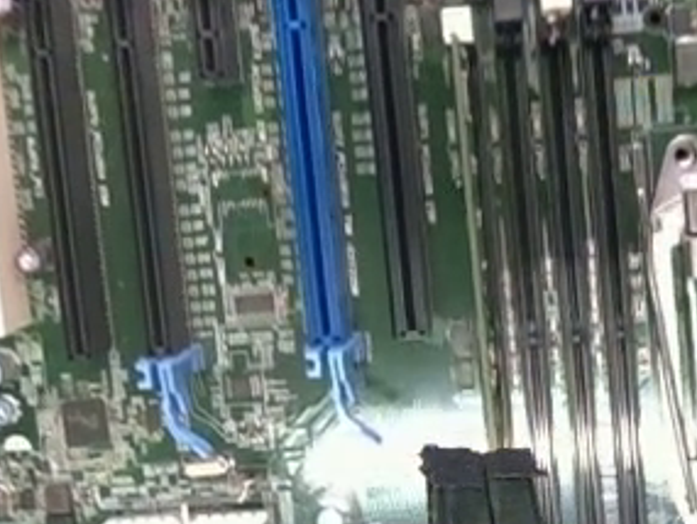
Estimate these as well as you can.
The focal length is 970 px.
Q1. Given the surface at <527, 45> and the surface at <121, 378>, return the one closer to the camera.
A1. the surface at <527, 45>

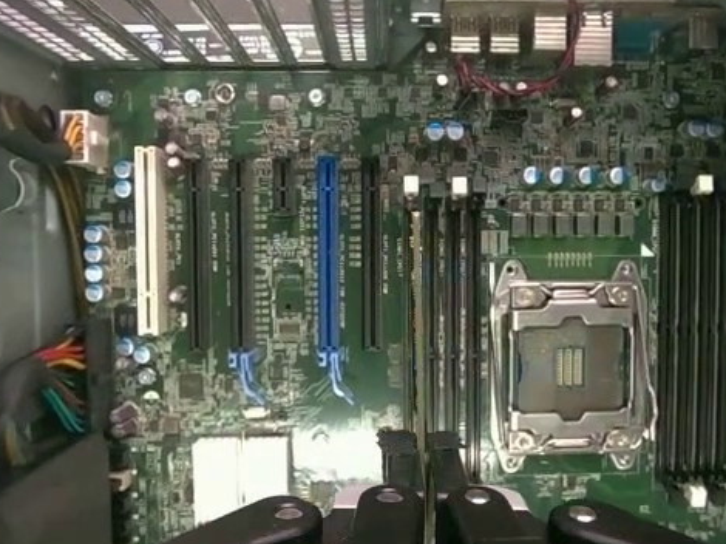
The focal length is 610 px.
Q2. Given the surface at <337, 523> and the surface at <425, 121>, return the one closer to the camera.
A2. the surface at <337, 523>

